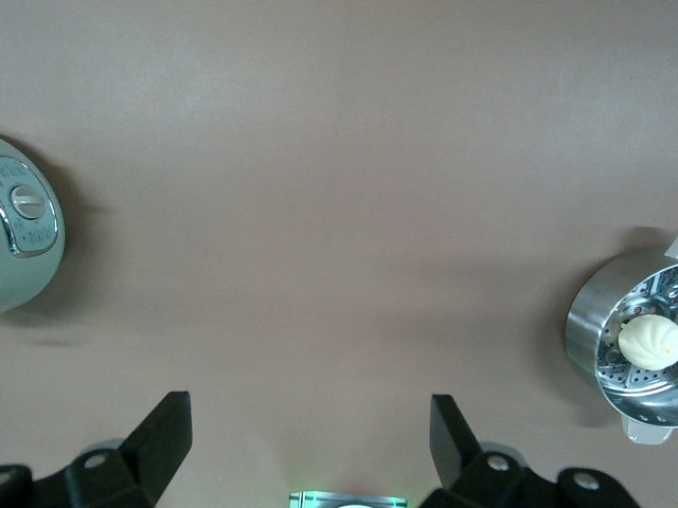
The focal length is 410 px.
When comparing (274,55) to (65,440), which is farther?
(65,440)

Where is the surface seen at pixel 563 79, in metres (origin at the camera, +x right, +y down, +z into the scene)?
(0.284, -0.226, 0.521)

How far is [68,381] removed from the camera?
62.7cm

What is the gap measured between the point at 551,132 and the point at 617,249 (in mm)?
193

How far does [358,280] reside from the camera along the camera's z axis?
58.5 centimetres

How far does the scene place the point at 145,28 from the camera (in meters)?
0.508

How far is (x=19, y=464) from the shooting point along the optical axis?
2.168 feet

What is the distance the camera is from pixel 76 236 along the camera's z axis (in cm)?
57.2

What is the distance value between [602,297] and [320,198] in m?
0.397

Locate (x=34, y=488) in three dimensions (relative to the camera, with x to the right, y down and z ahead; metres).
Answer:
(-0.078, 0.059, 0.103)

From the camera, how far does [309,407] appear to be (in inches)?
25.04

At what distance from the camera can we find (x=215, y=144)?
0.541 meters

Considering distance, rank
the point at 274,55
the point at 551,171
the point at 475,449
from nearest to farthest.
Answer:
the point at 475,449
the point at 274,55
the point at 551,171

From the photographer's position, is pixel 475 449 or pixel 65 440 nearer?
pixel 475 449

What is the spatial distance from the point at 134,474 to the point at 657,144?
67.3 cm

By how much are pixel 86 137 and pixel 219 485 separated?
1.872 feet

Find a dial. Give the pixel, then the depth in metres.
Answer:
(29, 202), 0.479 metres

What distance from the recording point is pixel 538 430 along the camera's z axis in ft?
2.114
